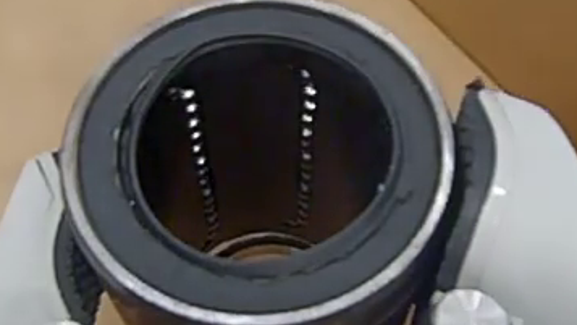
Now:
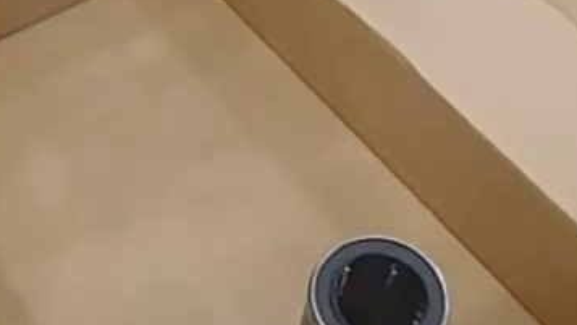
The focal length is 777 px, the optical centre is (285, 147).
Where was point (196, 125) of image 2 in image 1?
out of view
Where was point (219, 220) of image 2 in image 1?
out of view
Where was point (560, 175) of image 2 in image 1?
out of view
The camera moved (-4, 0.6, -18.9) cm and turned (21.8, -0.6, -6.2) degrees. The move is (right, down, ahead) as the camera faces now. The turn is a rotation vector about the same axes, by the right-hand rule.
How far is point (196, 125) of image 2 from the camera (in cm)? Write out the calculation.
In image 1: out of view, so can't triangulate
Depth ≈ 40.3 cm
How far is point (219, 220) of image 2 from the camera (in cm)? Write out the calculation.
In image 1: out of view, so can't triangulate
Depth ≈ 37.2 cm
